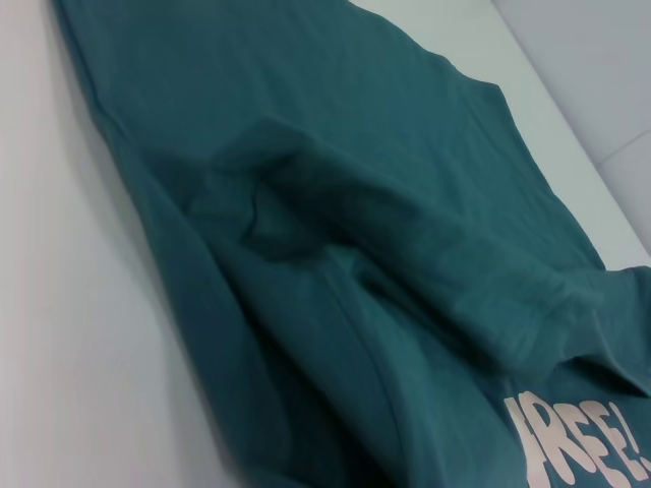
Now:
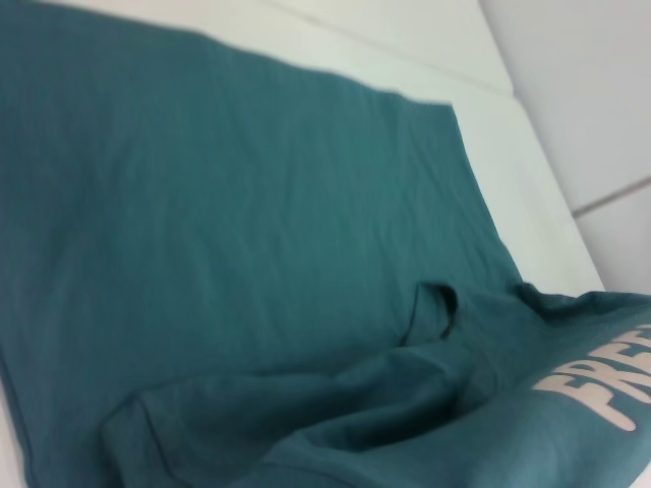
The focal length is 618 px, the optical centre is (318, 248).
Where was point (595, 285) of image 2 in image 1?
out of view
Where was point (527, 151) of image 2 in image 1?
out of view
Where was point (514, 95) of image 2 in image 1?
out of view
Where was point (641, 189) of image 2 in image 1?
out of view
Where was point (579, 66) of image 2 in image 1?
out of view
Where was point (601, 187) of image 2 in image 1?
out of view
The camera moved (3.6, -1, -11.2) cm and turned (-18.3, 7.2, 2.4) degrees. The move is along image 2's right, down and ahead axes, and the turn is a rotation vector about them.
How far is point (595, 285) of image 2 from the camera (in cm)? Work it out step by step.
Match in image 1: out of view, so can't triangulate
Depth ≈ 82.1 cm
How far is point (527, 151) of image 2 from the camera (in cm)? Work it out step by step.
Match in image 1: out of view, so can't triangulate
Depth ≈ 83.8 cm
